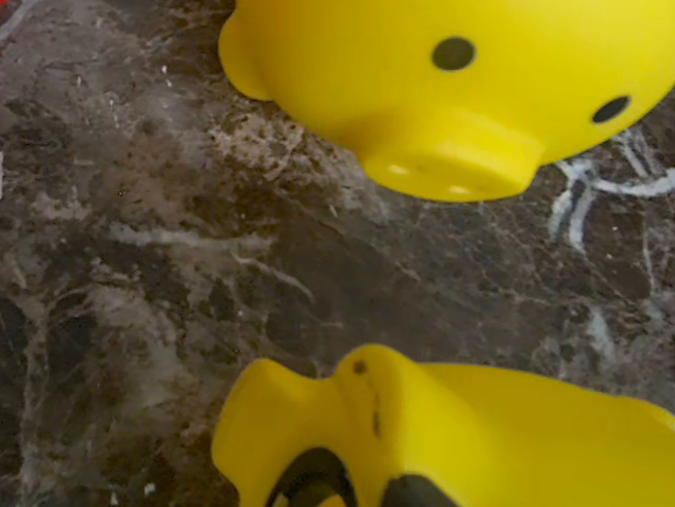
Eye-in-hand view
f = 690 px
**how far away is the spot at (x=289, y=466) from the spot at (x=147, y=374)
Report lengths in centimetres. Leave out the unit.**
5

**Determine the distance from the spot at (x=264, y=273) to the spot at (x=8, y=280). Report lengths in centimetres. Leave out the unit.**
7

**From the camera, how far is the spot at (x=264, y=273) in centimetres? Leave out the unit.**
20

